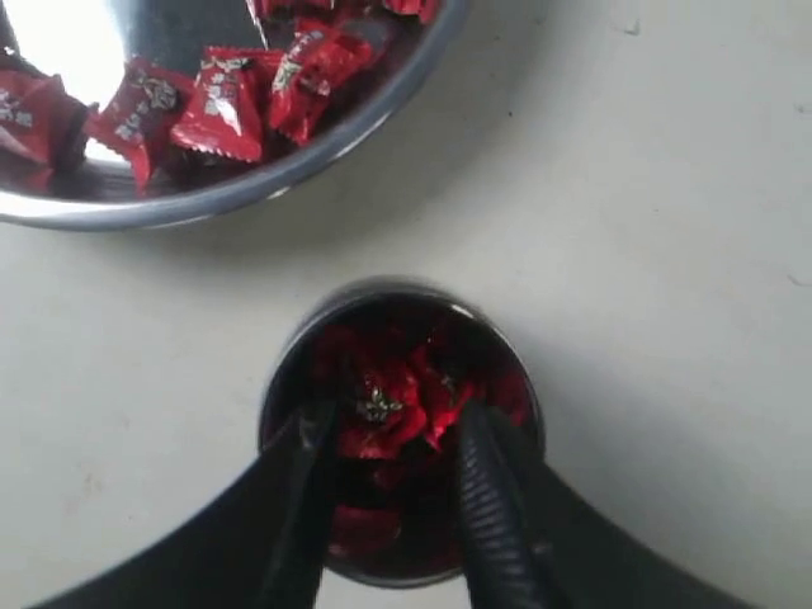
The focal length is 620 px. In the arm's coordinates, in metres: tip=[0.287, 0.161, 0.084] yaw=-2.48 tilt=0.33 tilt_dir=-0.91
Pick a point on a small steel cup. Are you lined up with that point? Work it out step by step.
Small steel cup: pixel (382, 296)
Going straight down, the gripper lands at: (399, 390)
Gap right in the image: about -0.005 m
Gap up in the image: about 0.026 m
Image right, in the arm's axes = (cos(yaw), sin(yaw)) = (cos(-2.48), sin(-2.48)) = (-0.789, -0.614)
Image up, in the arm's axes = (-sin(yaw), cos(yaw)) = (0.614, -0.789)
Move = gap right * image right + gap up * image up = -0.005 * (-0.789, -0.614) + 0.026 * (0.614, -0.789) = (0.020, -0.017) m
Target = tip + move = (0.287, 0.161) + (0.020, -0.017) = (0.307, 0.144) m
Distance to move = sqrt(0.020^2 + (-0.017)^2) = 0.026 m
Lined up (within 0.02 m)? 0.026 >= 0.02, so no
